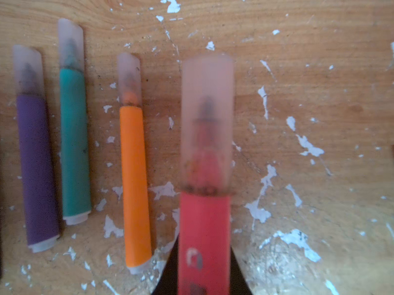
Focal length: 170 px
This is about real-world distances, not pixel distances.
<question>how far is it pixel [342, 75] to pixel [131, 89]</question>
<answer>Around 152 millimeters.</answer>
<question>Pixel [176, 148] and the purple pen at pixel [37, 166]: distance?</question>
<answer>Estimated: 94 millimeters.</answer>
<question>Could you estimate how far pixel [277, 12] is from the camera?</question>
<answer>Depth: 124 millimeters.</answer>
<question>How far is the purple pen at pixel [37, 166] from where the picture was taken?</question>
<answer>Around 113 millimeters.</answer>
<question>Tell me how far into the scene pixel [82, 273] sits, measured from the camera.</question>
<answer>That's 117 millimeters.</answer>
